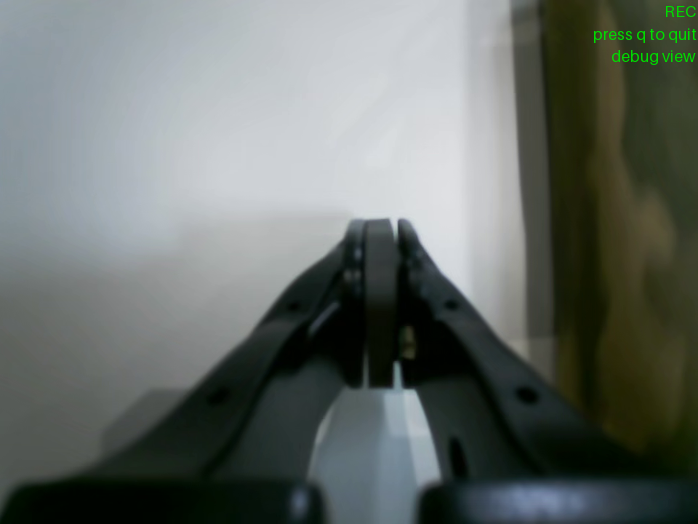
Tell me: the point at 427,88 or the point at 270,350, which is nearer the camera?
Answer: the point at 270,350
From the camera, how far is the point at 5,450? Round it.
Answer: 13 centimetres
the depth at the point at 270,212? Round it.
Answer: 14 centimetres
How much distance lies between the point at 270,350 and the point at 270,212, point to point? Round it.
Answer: 7 centimetres
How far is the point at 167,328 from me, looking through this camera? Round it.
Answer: 13 centimetres
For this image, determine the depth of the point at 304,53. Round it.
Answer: 14 centimetres
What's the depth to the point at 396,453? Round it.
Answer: 13 centimetres
